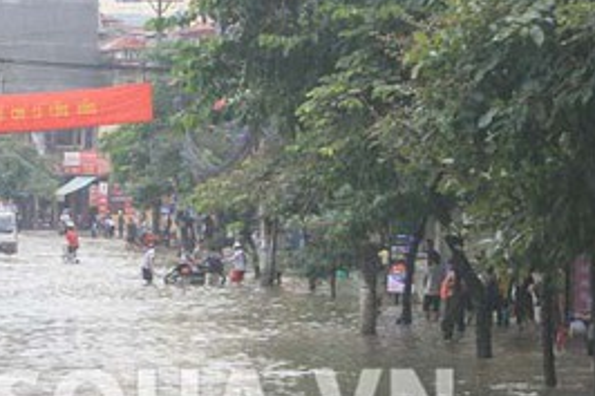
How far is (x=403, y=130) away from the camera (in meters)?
17.7

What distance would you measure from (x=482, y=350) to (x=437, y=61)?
1826 cm

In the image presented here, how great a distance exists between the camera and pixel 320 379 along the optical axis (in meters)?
27.8

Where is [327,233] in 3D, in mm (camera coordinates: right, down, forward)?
(486, 574, 31782)

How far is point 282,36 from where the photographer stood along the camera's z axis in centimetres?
2460

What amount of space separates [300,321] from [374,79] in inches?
758

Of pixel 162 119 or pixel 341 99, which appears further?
pixel 162 119

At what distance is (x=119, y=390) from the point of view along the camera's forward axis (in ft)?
83.3

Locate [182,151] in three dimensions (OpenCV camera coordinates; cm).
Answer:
(-427, -174, 7328)

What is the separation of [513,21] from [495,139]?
941mm

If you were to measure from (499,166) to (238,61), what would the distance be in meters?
12.2

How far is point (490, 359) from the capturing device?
104 feet

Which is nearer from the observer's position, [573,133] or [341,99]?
[573,133]

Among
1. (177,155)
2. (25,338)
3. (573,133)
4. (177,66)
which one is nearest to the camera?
(573,133)

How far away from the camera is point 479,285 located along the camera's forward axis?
3035 cm

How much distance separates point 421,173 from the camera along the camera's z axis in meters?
20.4

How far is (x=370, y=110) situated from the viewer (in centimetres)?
2225

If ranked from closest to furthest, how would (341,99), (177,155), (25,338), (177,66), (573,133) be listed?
1. (573,133)
2. (341,99)
3. (177,66)
4. (25,338)
5. (177,155)

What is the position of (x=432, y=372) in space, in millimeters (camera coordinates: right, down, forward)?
(2017, 2597, 29522)

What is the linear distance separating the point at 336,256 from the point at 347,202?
11.1 metres

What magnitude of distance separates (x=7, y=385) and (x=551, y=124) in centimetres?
1412

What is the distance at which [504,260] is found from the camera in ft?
54.7
